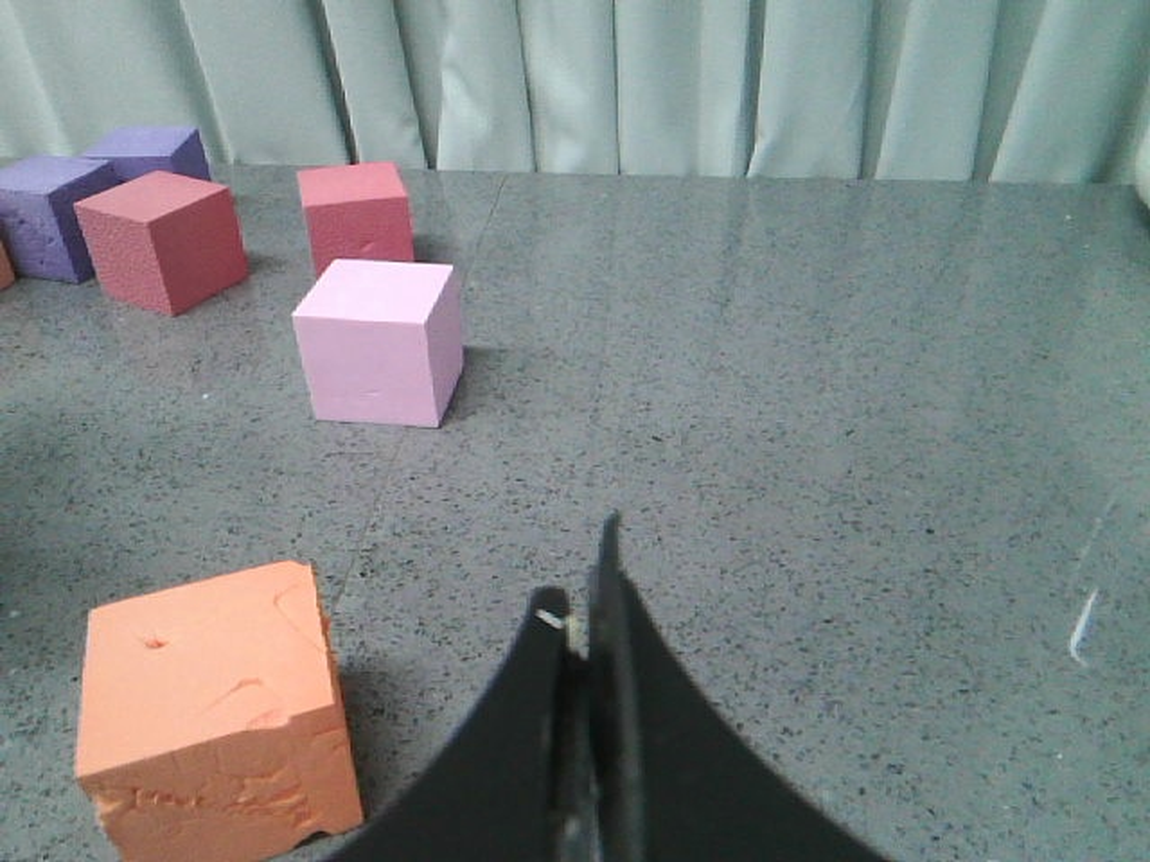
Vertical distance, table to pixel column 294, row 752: 0.044 m.
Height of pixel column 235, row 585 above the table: 0.059 m.
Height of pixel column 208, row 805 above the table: 0.033 m.
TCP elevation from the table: 0.164 m.
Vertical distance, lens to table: 0.258 m.
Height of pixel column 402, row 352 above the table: 0.043 m.
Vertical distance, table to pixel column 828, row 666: 0.000 m.
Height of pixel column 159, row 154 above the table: 0.060 m.
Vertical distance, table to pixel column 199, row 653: 0.059 m.
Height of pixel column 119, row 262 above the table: 0.028 m.
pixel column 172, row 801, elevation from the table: 0.040 m.
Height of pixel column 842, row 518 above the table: 0.000 m.
